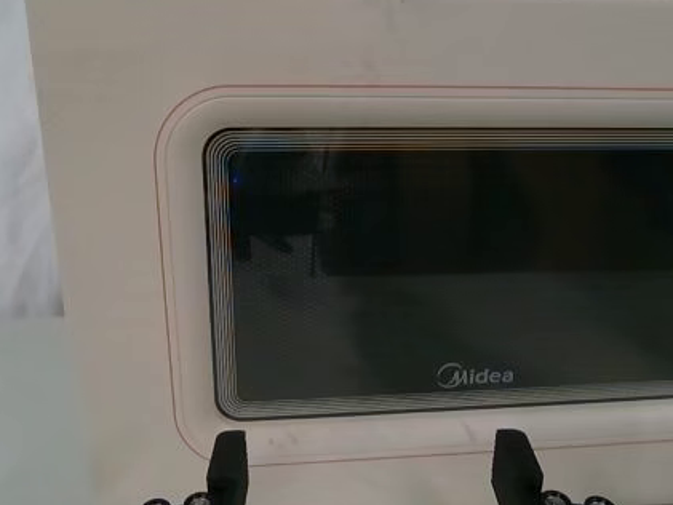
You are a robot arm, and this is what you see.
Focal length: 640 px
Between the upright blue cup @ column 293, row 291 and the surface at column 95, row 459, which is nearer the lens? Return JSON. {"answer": null}
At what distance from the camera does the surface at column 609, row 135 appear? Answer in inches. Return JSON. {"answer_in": 9.6}
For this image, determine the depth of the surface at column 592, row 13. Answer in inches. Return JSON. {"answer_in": 8.8}
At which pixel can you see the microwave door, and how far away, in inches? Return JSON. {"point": [489, 40], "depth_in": 8.7}
